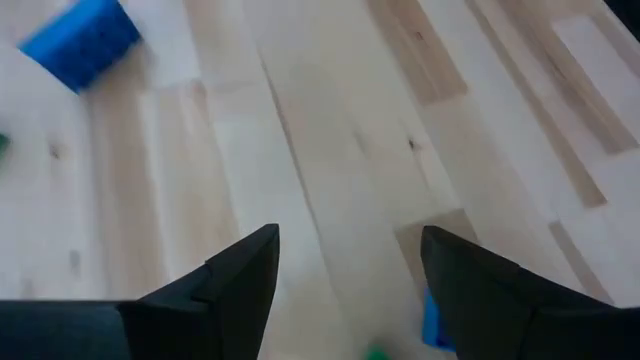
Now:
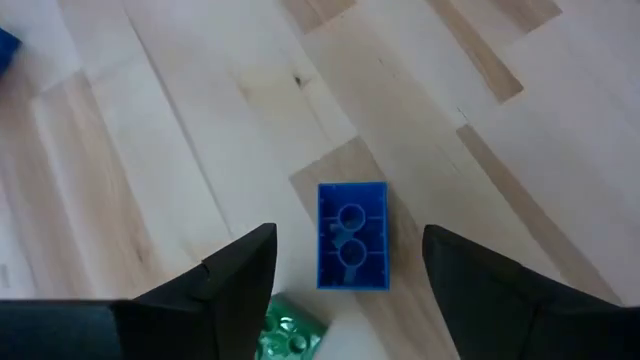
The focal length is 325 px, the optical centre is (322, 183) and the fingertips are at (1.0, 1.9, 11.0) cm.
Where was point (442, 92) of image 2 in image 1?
[537, 187]
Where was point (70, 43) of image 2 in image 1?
[191, 50]
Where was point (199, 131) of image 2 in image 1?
[311, 168]
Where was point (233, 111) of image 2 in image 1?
[347, 158]
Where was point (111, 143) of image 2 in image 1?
[218, 155]
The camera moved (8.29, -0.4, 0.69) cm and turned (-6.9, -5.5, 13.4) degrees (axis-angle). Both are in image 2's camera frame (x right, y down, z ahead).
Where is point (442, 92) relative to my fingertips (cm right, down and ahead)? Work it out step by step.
In image 1: (537, 187)
Lens distortion: small
Without the rotation = (537, 187) rotated by (6.9, 5.5, -13.4) degrees = (578, 88)
Parallax in x = 578 − 442 = 136 px
Pixels from centre = 578 − 322 = 256 px
Depth = (focal length × move right − pixels from centre × move ahead) ÷ parallax = (325 × 8.29 − 256 × 0.69) ÷ 136 = (2694.25 − 176.64) ÷ 136 = 2517.61 ÷ 136 = 18.5 cm
Right of the camera = (x − centre x) × depth ÷ focal length = (442 − 322) × 18.5 ÷ 325 = 6.8 cm
Down from the camera = (y − centre y) × depth ÷ focal length = (92 − 183) × 18.5 ÷ 325 = -5.2 cm
From the fingertips = (right, down, depth) − fingertips = (6.8, -5.2, 18.5) − (1.0, 1.9, 11.0) = (5.8, -7.1, 7.5) cm
If I closed now, would that point be between the fingertips? no
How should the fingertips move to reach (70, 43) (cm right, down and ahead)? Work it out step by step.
In image 1: (191, 50)
Lens distortion: small
Without the rotation = (191, 50) rotated by (6.9, 5.5, -13.4) degrees = (188, 40)
Parallax in x = 188 − 70 = 118 px
Pixels from centre = 188 − 322 = -134 px
Depth = (focal length × move right − pixels from centre × move ahead) ÷ parallax = (325 × 8.29 − (-134) × 0.69) ÷ 118 = (2694.25 − (-92.46)) ÷ 118 = 2786.71 ÷ 118 = 23.6 cm
Right of the camera ≈ -18.6 cm
Down from the camera ≈ -10.3 cm
From the fingertips = (right, down, depth) − fingertips = (-18.6, -10.3, 23.6) − (1.0, 1.9, 11.0) = (-19.6, -12.2, 12.6) cm
If I closed now, would that point be between the fingertips? no
